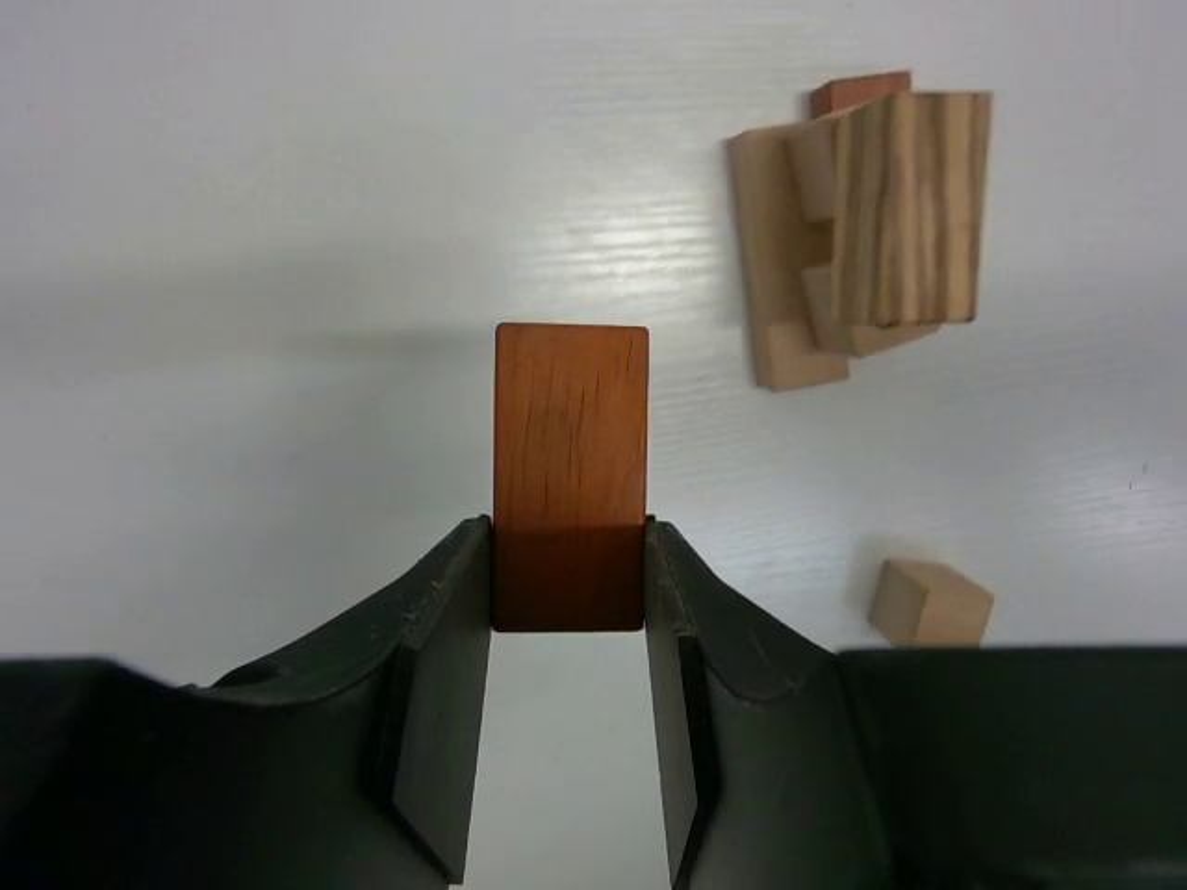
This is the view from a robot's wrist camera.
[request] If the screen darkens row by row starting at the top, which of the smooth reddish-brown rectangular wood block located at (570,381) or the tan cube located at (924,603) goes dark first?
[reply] The smooth reddish-brown rectangular wood block.
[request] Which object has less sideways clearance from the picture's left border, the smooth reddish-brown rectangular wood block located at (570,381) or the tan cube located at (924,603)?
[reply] The smooth reddish-brown rectangular wood block.
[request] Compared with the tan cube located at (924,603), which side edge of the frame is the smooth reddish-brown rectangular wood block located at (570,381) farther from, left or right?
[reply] Right.
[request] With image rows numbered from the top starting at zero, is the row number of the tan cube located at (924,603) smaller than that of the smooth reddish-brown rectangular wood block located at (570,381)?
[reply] No.
